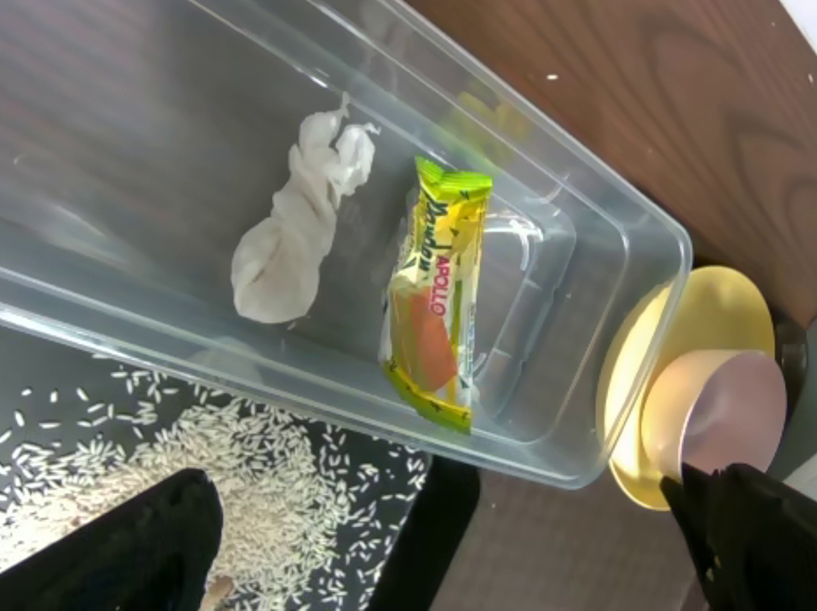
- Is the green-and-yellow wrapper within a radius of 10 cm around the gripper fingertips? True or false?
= false
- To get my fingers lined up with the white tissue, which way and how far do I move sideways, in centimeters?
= 7.0 to the left
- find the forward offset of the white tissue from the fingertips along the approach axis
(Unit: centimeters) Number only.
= 16.5
